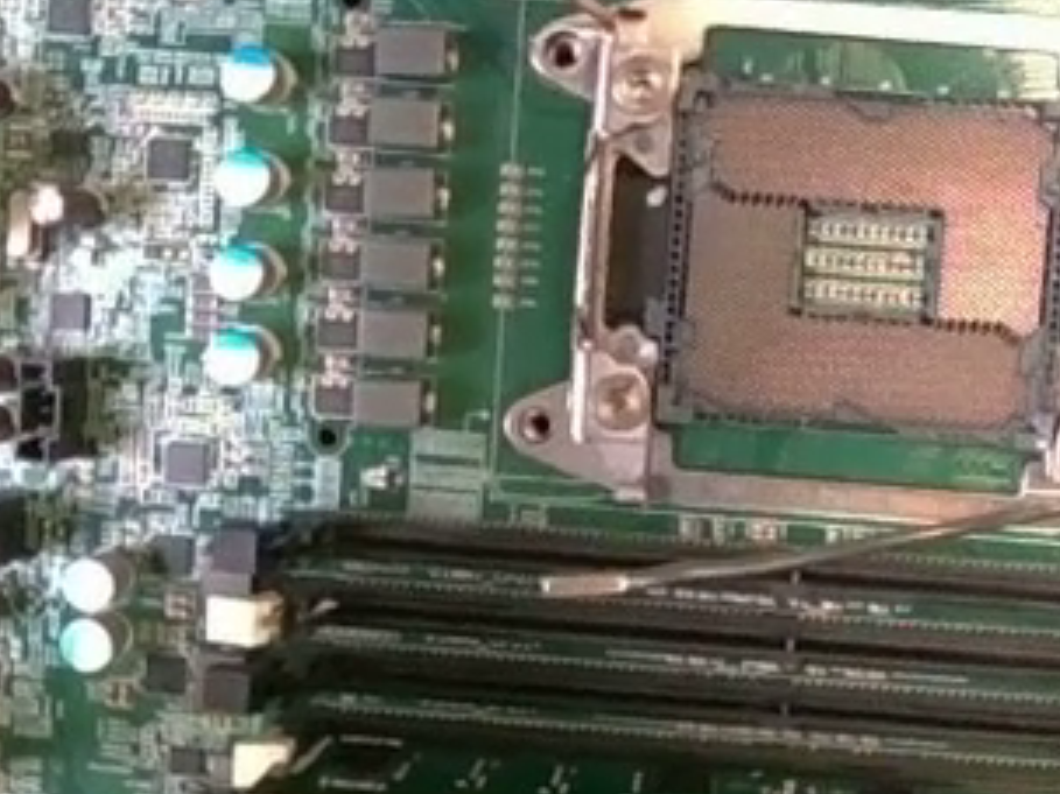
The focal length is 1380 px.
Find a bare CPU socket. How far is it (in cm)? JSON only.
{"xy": [848, 257], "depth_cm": 20.7}
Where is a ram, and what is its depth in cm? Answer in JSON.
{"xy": [620, 788], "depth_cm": 19.6}
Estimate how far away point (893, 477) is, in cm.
20.9
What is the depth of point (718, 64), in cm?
20.6
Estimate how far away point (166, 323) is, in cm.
21.2
